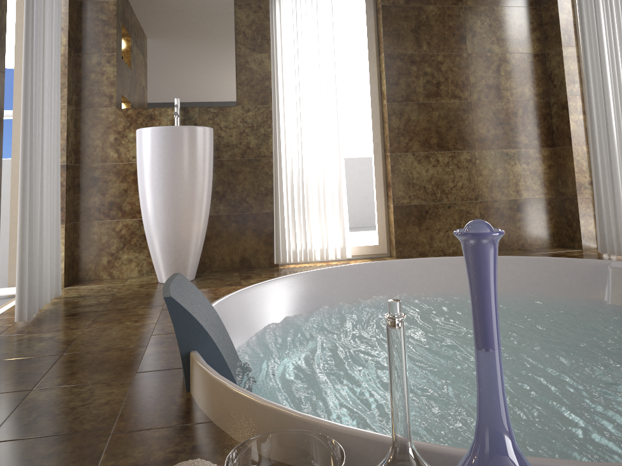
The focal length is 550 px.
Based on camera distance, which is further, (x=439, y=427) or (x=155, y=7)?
(x=155, y=7)

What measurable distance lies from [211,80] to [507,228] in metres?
2.32

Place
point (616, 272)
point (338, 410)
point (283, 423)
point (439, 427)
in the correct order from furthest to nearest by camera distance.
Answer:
point (616, 272) > point (338, 410) > point (439, 427) > point (283, 423)

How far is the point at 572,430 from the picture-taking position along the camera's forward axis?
1190 millimetres

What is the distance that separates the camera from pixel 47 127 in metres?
2.73

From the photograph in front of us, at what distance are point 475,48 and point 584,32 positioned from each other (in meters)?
0.73

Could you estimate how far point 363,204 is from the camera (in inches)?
255

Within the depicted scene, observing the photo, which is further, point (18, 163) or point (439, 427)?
point (18, 163)

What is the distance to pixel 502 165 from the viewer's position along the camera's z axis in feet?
13.0

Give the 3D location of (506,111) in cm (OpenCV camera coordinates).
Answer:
(143, -87, 393)

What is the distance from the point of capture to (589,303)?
213 cm

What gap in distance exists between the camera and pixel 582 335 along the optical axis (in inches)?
69.7

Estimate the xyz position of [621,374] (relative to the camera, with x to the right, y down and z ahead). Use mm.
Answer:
(750, 332, 1441)

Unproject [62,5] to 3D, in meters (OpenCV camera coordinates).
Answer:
(-1.53, -1.37, 3.17)

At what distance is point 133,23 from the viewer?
3426mm

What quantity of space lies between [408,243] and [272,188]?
1.01 metres

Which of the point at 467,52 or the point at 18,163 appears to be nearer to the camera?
the point at 18,163

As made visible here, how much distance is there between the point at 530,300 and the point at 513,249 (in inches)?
74.2

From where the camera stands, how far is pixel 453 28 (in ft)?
12.5

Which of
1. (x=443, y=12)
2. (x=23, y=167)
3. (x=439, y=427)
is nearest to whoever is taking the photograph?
(x=439, y=427)

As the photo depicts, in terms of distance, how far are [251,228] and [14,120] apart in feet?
5.15

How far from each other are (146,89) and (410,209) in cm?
196

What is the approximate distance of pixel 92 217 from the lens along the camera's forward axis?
11.6 feet
